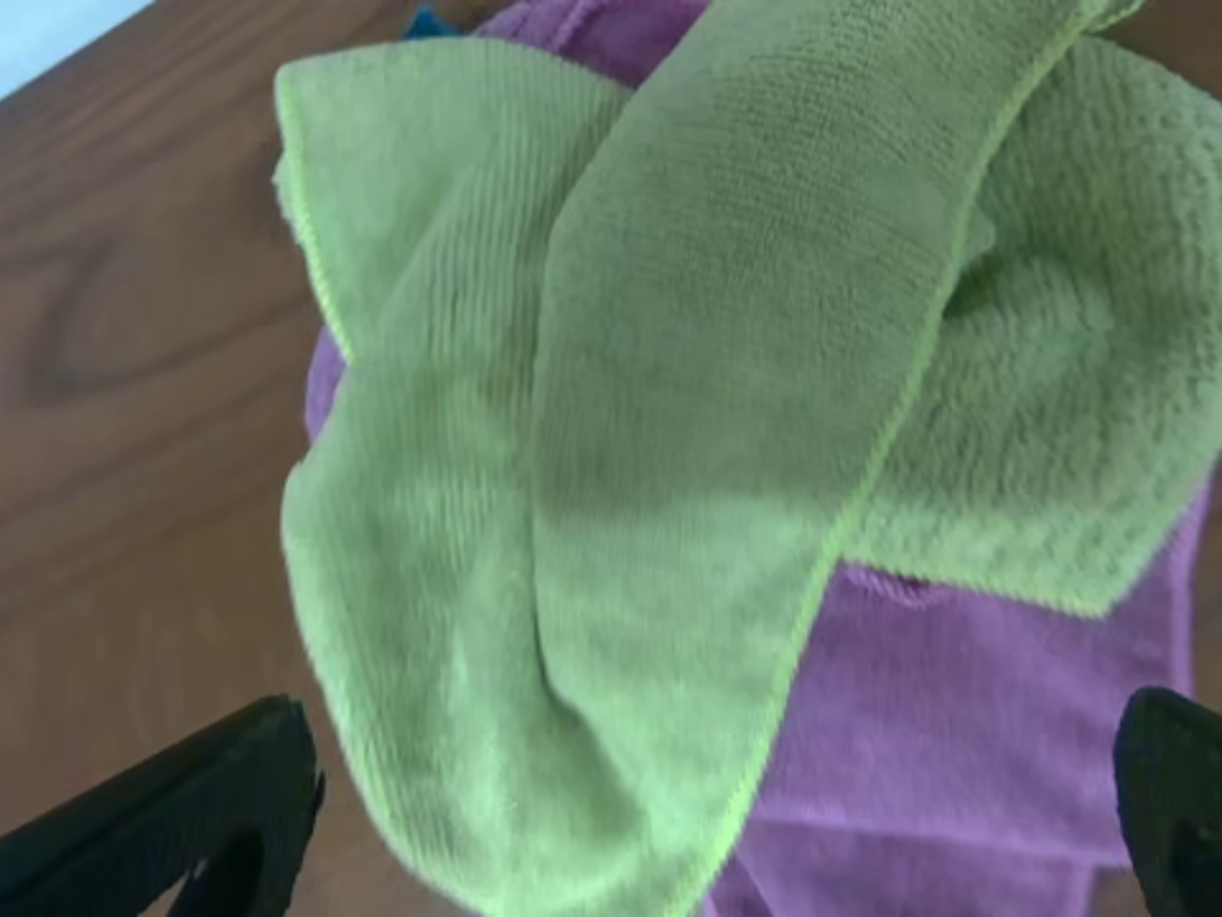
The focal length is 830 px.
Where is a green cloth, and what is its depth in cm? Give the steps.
Pixel: (828, 304)
Edges: (303, 461), (1217, 451)
Apparent span = √((1217 - 303)² + (461 - 451)²) = 914 px
True span ≈ 16.9 cm
Distance from the camera = focal length × true span / apparent span = 830 × 16.9 / 914 = 15.3 cm
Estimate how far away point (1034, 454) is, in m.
0.146
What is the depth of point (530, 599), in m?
0.159
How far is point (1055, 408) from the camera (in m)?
0.146
